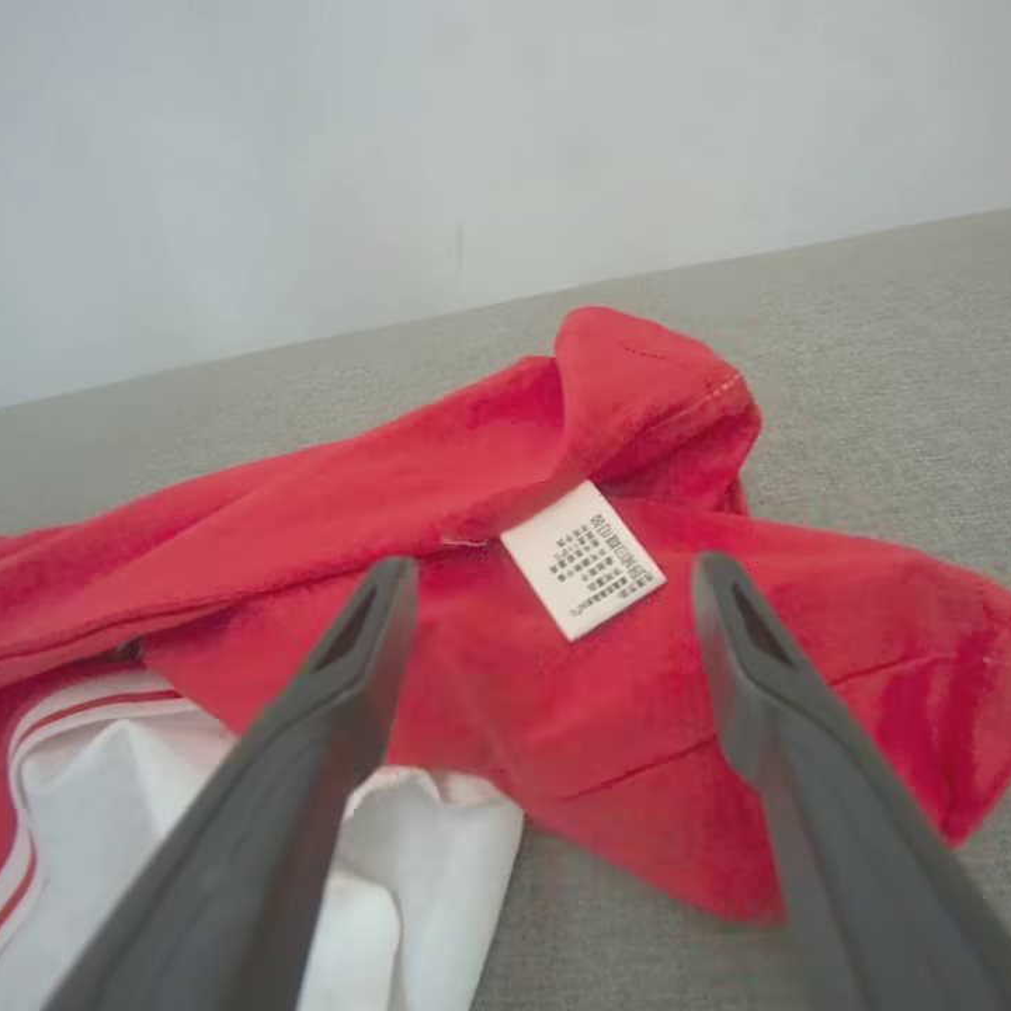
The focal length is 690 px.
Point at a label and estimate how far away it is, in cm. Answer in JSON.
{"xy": [582, 559], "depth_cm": 16.6}
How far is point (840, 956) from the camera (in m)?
0.060
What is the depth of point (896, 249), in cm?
36.2
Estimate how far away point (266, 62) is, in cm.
48.2
